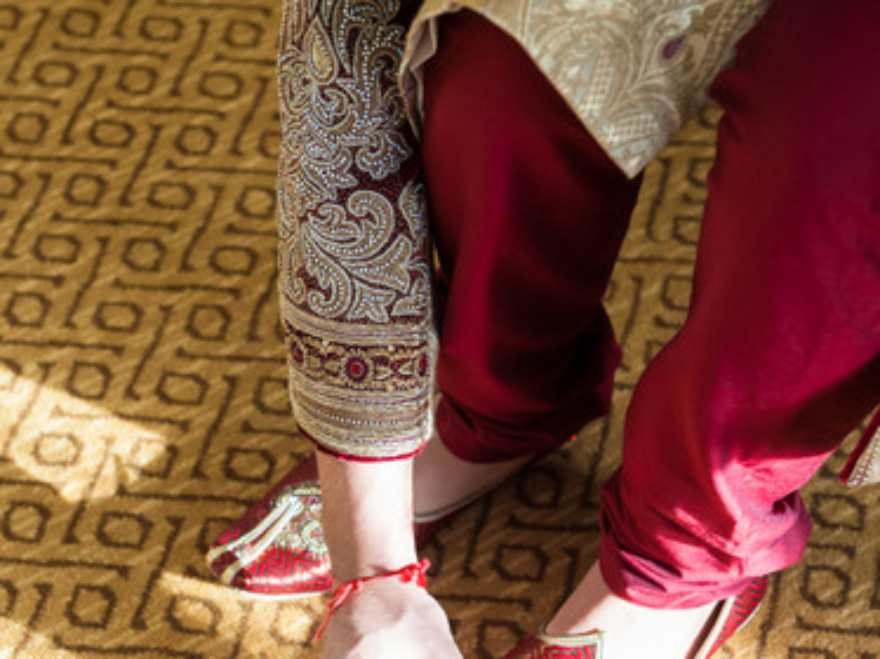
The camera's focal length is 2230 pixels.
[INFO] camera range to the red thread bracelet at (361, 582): 5 ft
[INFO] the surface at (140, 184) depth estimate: 6 ft
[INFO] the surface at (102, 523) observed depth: 5 ft
